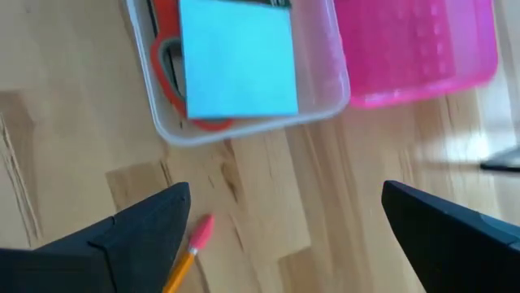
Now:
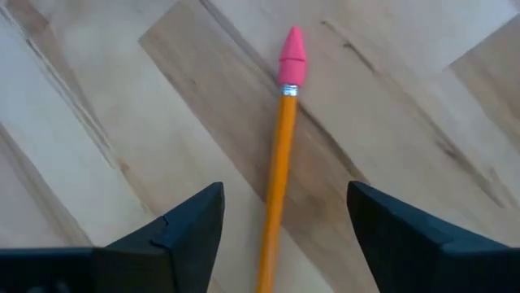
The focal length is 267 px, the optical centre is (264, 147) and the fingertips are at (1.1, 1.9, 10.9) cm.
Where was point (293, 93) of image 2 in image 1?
[195, 252]
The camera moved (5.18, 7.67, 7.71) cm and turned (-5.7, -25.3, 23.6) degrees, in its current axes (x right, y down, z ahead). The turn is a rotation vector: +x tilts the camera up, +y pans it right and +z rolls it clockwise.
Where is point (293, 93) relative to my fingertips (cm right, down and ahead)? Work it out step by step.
Same point in image 1: (195, 252)
Lens distortion: small
With the camera's turn undone = (195, 252) rotated by (5.7, 25.3, -23.6) degrees = (354, 219)
Shift in y = 219 - 93 = 126 px
Pixels from centre = 219 - 147 = 72 px
Depth = (focal length * move down - pixels from centre * move ahead) / shift = (267 * 7.67 - 72 * 7.71) / 126 = (2047.89 - 555.12) / 126 = 1492.77 / 126 = 11.8 cm
Right of the camera = (x - centre x) * depth / focal length = (293 - 264) * 11.8 / 267 = 1.3 cm
Down from the camera = (y - centre y) * depth / focal length = (93 - 147) * 11.8 / 267 = -2.4 cm
From the fingertips = (right, down, depth) - fingertips = (1.3, -2.4, 11.8) - (1.1, 1.9, 10.9) = (0.2, -4.3, 0.9) cm
Between the fingers? no
